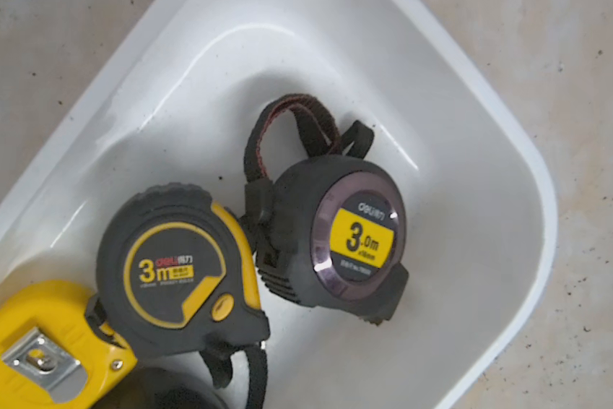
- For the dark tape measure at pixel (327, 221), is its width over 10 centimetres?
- No
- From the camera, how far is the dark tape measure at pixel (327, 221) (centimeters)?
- 17.9 centimetres
